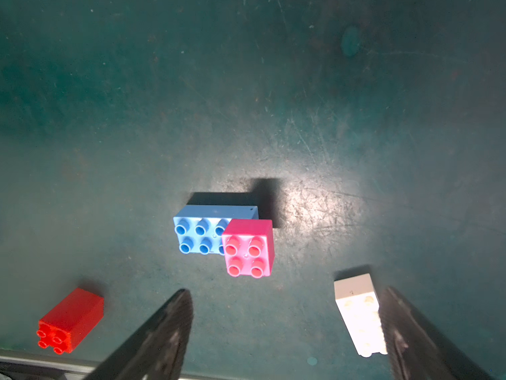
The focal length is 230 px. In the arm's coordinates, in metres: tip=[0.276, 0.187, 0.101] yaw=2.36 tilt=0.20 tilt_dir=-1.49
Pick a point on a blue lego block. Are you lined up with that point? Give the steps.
Blue lego block: at (200, 223)
Where the gripper would land: (296, 203)
Gap right in the image ≈ -0.072 m
Gap up in the image ≈ -0.010 m
Image right, in the arm's axes = (cos(yaw), sin(yaw)) = (cos(2.36), sin(2.36)) = (-0.710, 0.704)
Image up, in the arm's axes = (-sin(yaw), cos(yaw)) = (-0.704, -0.710)
Move = gap right × image right + gap up × image up = -0.072 × (-0.710, 0.704) + (-0.010) × (-0.704, -0.710) = (0.058, -0.044) m
Goal = tip + move = (0.276, 0.187) + (0.058, -0.044) = (0.334, 0.143) m
Length of the move = √(0.058² + (-0.044)²) = 0.073 m
Lined up (within 0.02 m)? 0.073 ≥ 0.02, so no
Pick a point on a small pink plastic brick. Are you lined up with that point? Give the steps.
Small pink plastic brick: at (247, 236)
Where the gripper would land: (296, 203)
Gap right in the image ≈ -0.030 m
Gap up in the image ≈ -0.006 m
Image right, in the arm's axes = (cos(yaw), sin(yaw)) = (cos(2.36), sin(2.36)) = (-0.710, 0.704)
Image up, in the arm's axes = (-sin(yaw), cos(yaw)) = (-0.704, -0.710)
Move = gap right × image right + gap up × image up = -0.030 × (-0.710, 0.704) + (-0.006) × (-0.704, -0.710) = (0.026, -0.017) m
Goal = tip + move = (0.276, 0.187) + (0.026, -0.017) = (0.302, 0.170) m
Length of the move = √(0.026² + (-0.017)²) = 0.031 m
Lined up (within 0.02 m)? 0.031 ≥ 0.02, so no
